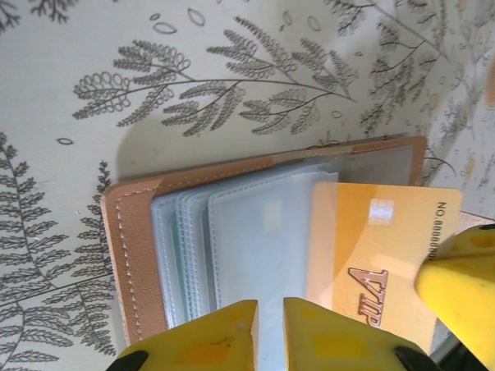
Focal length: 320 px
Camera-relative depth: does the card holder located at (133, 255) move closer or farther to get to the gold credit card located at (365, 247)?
farther
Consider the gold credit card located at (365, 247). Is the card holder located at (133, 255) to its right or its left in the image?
left
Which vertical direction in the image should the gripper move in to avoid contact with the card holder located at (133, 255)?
down
